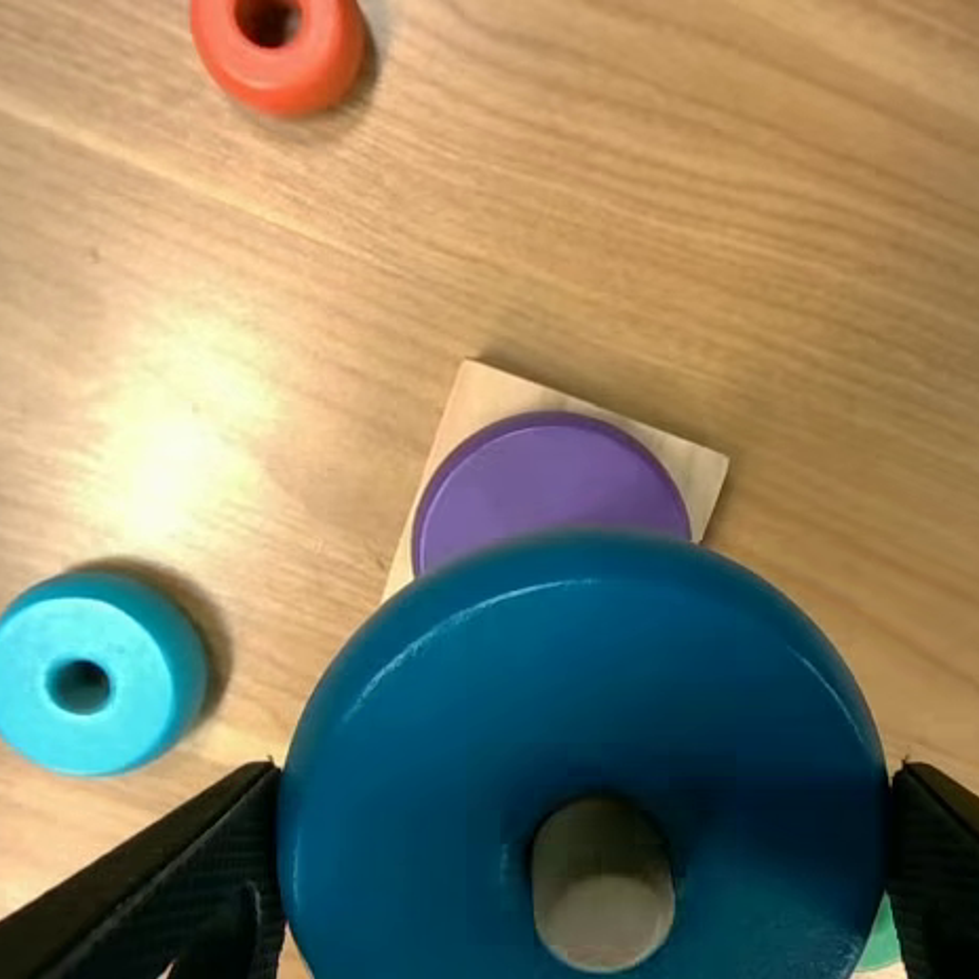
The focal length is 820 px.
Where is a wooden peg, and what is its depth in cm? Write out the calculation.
Location: (602, 910)
Edges: (533, 889), (672, 881)
Size in pixels = sqrt((672 - 533)^2 + (889 - 881)^2) = 139 px
True size: about 1.3 cm
Depth = focal length * true size / size in pixels = 820 * 1.3 / 139 = 7.7 cm
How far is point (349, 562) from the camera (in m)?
0.26
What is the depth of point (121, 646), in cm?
23.9
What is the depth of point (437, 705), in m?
0.08
